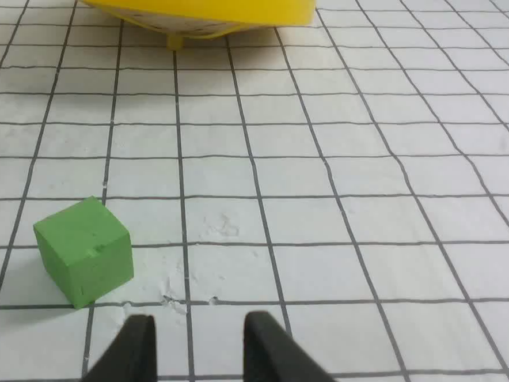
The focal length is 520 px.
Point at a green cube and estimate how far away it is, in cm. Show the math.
Location: (83, 237)
Endpoints: (65, 209), (108, 291)
Apparent size = √((108 − 65)² + (291 − 209)²) = 93 px
Actual size ≈ 4.6 cm
Depth = focal length × actual size / apparent size = 520 × 4.6 / 93 = 25.7 cm
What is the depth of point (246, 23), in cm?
35.5
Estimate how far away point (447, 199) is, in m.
0.317
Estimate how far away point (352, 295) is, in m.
0.264
